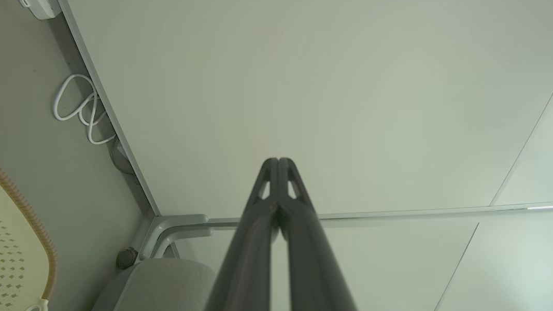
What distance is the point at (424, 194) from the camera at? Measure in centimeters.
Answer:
83.3
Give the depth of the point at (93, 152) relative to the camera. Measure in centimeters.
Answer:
69.8
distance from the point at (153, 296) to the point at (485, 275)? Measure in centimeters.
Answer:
133.2
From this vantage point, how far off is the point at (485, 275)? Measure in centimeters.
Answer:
108.7
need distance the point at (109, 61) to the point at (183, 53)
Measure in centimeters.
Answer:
18.0
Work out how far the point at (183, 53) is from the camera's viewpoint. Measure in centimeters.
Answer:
58.1
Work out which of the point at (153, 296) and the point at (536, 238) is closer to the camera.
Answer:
point at (153, 296)
